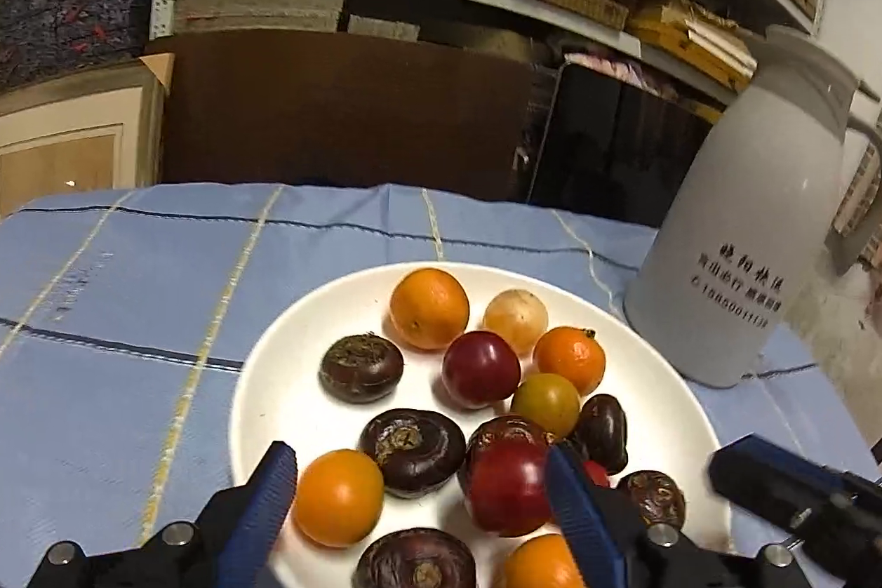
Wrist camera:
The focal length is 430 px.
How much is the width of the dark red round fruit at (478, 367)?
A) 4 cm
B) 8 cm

A)

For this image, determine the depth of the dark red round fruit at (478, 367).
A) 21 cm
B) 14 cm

A)

